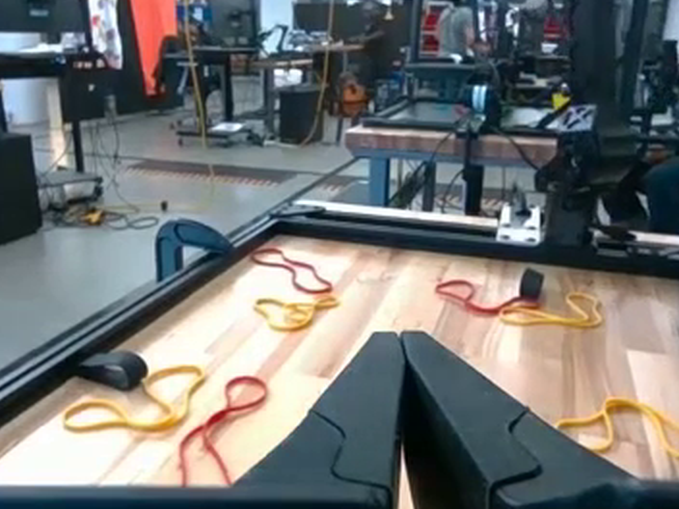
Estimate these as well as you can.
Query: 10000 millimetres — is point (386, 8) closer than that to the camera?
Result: yes
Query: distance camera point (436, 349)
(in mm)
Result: I'd estimate 96 millimetres.
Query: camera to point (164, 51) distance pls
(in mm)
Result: 4666 millimetres, roughly.
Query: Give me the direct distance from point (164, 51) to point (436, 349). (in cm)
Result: Roughly 499.6 centimetres in a straight line.
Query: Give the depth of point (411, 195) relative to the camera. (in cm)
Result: Its depth is about 270.4 centimetres.
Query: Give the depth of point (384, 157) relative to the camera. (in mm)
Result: 1839 millimetres from the camera.
